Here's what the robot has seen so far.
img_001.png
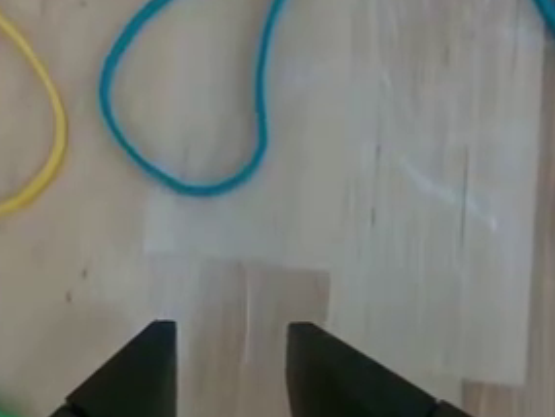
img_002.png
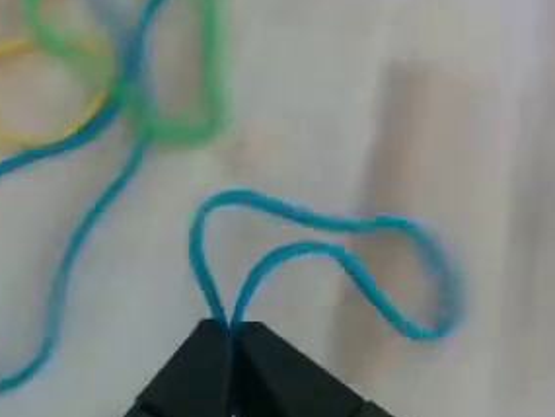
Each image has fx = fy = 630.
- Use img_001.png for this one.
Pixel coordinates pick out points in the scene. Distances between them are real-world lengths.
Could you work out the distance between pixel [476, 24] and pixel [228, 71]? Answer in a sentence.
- The distance of pixel [476, 24] from pixel [228, 71] is about 0.059 m.
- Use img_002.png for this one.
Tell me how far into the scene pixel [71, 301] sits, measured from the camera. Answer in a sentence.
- The distance from the camera to pixel [71, 301] comes out to 0.138 m.
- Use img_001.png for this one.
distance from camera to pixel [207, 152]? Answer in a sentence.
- Pixel [207, 152] has a depth from the camera of 0.148 m.
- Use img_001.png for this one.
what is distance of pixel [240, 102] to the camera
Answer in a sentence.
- The z-distance from the camera to pixel [240, 102] is 0.151 m.
